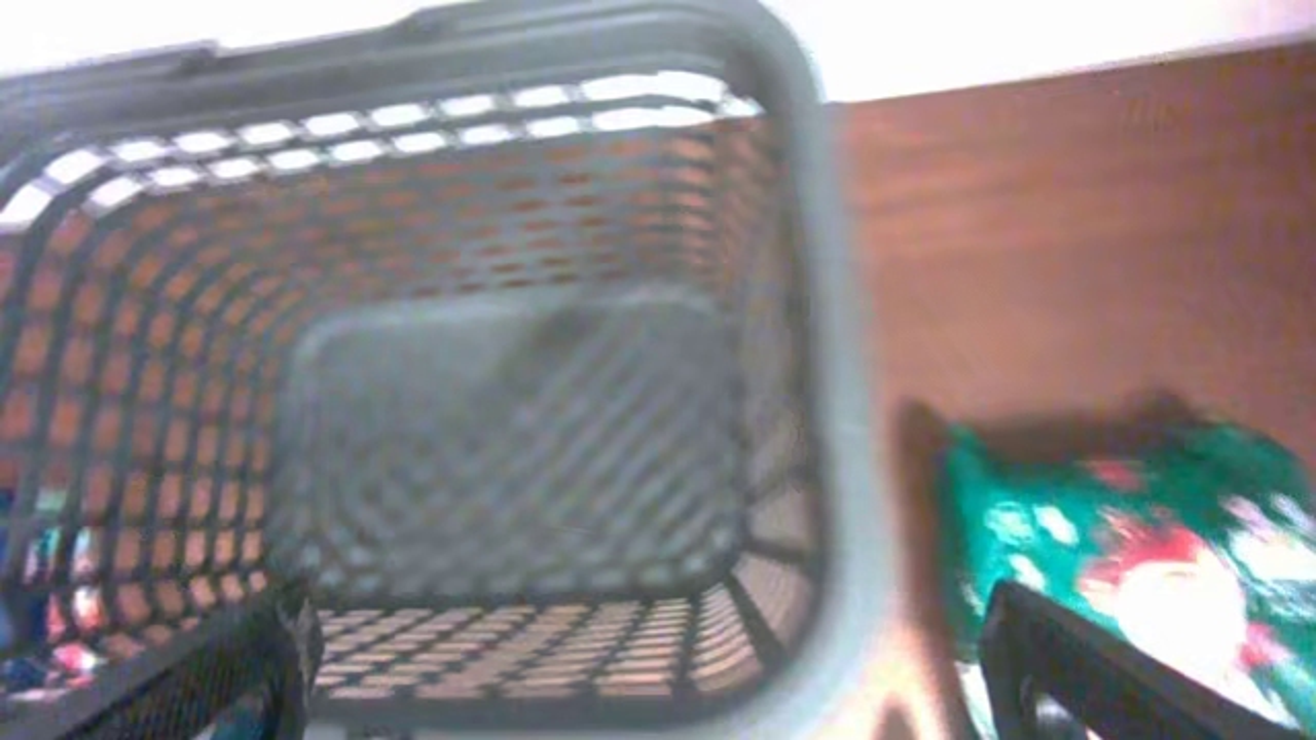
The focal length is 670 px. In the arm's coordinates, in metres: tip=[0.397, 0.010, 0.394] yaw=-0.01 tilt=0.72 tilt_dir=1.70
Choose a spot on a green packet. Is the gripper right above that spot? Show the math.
Green packet: at (1113, 556)
Where the gripper would land: (719, 573)
Gap right in the picture ≈ 0.227 m
Gap up in the picture ≈ 0.012 m
Picture right, in the arm's axes = (cos(yaw), sin(yaw)) = (cos(-0.01), sin(-0.01)) = (1.000, -0.010)
Picture up, in the arm's axes = (-sin(yaw), cos(yaw)) = (0.010, 1.000)
Move = gap right × picture right + gap up × picture up = 0.227 × (1.000, -0.010) + 0.012 × (0.010, 1.000) = (0.227, 0.010) m
Target = tip + move = (0.397, 0.010) + (0.227, 0.010) = (0.624, 0.020) m
Distance to move = √(0.227² + 0.010²) = 0.227 m
Lined up (within 0.02 m)? 0.227 ≥ 0.02, so no
